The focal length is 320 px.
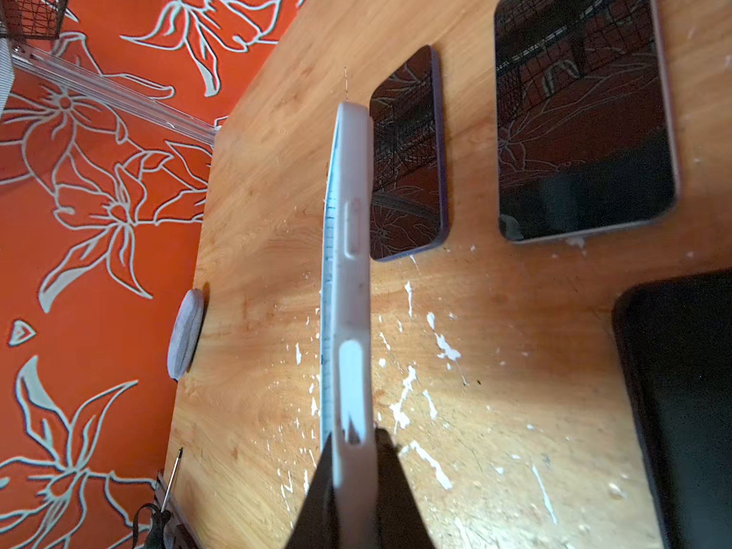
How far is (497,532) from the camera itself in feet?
0.530

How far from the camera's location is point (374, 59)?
307 mm

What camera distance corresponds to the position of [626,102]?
13.9 cm

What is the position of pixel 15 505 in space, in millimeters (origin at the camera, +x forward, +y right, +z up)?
(543, -586, -362)

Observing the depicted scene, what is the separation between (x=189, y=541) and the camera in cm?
46.0

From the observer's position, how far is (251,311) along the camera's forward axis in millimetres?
434

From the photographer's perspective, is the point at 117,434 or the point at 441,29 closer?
the point at 441,29

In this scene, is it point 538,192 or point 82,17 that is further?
point 82,17

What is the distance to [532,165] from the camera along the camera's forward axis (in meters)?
0.168

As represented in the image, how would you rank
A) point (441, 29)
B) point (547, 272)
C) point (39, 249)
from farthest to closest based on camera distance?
point (39, 249)
point (441, 29)
point (547, 272)

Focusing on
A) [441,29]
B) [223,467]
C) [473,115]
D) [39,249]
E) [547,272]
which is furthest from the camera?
[39,249]

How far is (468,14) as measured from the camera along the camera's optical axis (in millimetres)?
225

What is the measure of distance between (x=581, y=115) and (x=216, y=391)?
1.700ft

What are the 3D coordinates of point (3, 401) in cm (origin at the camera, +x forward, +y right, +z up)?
(54.5, -61.7, -20.2)

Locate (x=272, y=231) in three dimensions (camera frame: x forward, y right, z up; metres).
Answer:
(0.427, -0.124, 0.054)

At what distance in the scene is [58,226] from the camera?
615 mm

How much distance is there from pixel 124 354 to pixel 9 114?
0.479 m

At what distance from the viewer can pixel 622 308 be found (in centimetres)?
13.3

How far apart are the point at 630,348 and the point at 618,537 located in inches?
2.62

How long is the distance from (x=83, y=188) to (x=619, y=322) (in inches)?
34.42

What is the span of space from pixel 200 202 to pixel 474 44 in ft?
2.479

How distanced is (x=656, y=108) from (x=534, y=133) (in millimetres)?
48

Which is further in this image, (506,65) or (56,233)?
(56,233)
